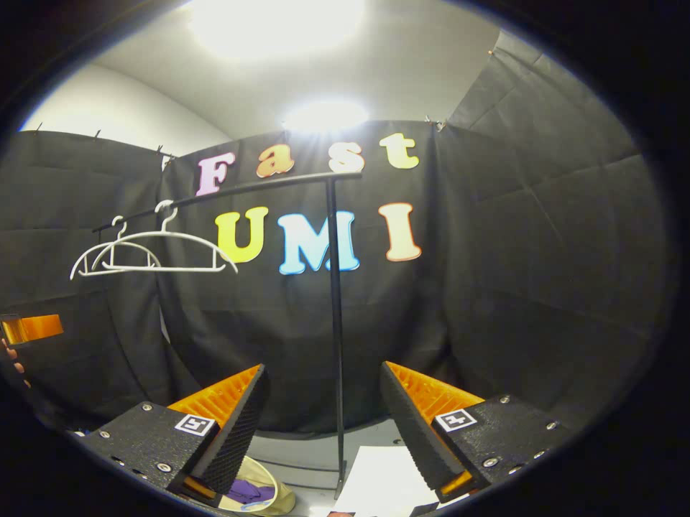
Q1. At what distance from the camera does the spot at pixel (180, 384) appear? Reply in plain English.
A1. The spot at pixel (180, 384) sits about 1.059 meters away.

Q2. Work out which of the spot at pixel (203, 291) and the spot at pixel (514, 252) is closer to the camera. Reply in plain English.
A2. The spot at pixel (514, 252) is nearer the lens.

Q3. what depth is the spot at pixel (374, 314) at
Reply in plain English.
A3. Its depth is about 0.966 meters.

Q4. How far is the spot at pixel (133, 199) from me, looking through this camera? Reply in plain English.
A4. I'd say 1.027 meters.

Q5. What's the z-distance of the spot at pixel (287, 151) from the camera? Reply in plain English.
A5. About 1.120 meters.

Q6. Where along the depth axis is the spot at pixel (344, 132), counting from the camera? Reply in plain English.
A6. The camera is 1.108 meters from the spot at pixel (344, 132).

